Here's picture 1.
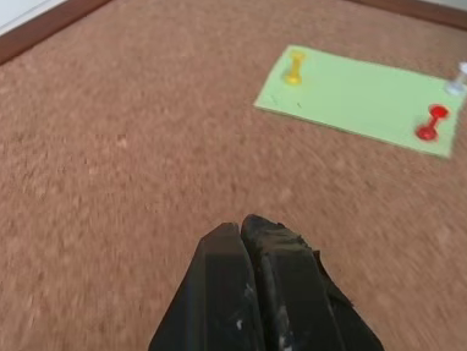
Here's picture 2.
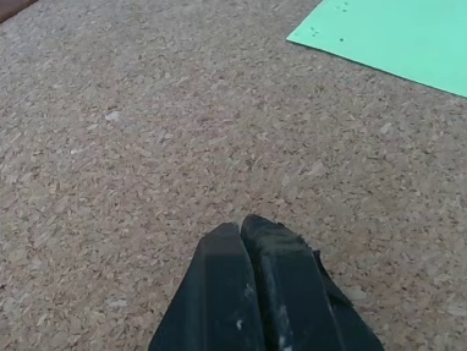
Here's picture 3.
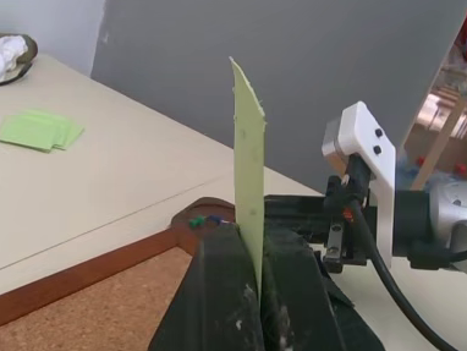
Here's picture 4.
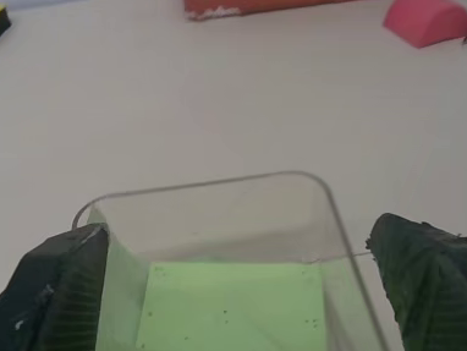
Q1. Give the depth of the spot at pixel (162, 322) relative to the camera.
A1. Around 211mm

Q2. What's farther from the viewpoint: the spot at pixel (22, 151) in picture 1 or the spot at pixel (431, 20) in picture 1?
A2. The spot at pixel (431, 20) in picture 1

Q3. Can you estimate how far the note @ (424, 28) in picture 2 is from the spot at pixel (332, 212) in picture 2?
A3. Around 91mm

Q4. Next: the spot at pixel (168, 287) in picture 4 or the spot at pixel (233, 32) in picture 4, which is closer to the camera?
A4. The spot at pixel (168, 287) in picture 4

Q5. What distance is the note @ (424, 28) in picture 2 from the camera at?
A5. Around 169mm

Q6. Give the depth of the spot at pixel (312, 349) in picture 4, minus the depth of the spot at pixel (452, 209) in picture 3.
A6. -98mm

